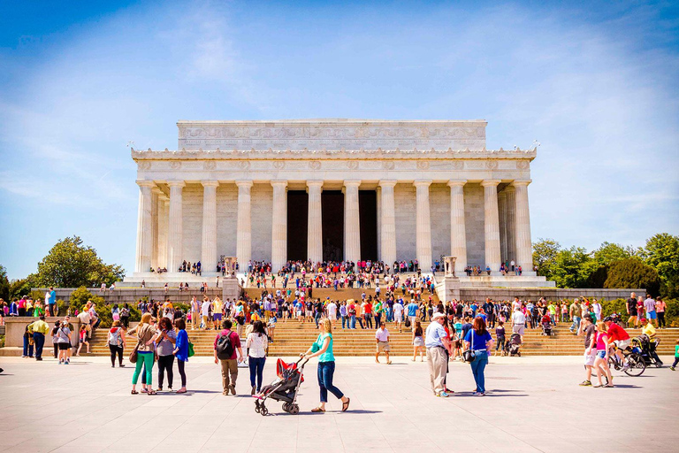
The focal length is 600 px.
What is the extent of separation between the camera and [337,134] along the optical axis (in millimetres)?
58125

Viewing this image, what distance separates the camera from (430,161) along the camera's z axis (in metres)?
54.4

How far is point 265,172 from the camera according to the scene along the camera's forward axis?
5406cm

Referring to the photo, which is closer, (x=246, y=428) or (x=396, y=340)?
(x=246, y=428)

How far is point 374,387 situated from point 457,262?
3956 cm

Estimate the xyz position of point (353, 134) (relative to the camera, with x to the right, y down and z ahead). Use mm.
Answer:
(1326, -8856, 58094)

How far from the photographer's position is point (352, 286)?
46719mm

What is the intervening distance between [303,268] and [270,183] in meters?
9.15

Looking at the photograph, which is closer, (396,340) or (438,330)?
(438,330)

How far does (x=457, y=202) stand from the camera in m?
54.7

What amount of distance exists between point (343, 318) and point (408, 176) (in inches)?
950

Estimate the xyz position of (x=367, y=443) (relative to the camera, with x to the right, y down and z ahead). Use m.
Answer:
(0.41, 3.16, 8.73)

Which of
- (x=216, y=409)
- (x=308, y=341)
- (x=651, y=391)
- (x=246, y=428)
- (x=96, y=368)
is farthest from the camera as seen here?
(x=308, y=341)

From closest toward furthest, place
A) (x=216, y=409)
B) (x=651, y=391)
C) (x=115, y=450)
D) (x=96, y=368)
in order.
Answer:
(x=115, y=450) < (x=216, y=409) < (x=651, y=391) < (x=96, y=368)

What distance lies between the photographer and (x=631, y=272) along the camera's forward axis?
157 feet

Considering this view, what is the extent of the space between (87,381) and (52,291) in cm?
2003

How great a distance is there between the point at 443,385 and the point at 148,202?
4477cm

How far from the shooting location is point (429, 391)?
48.2 feet

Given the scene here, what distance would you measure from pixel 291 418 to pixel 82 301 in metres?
29.1

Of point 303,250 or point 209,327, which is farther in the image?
point 303,250

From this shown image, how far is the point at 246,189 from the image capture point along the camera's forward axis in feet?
178

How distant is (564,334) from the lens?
3136cm

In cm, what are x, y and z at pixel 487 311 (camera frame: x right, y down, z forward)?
(812, 468, 3291)
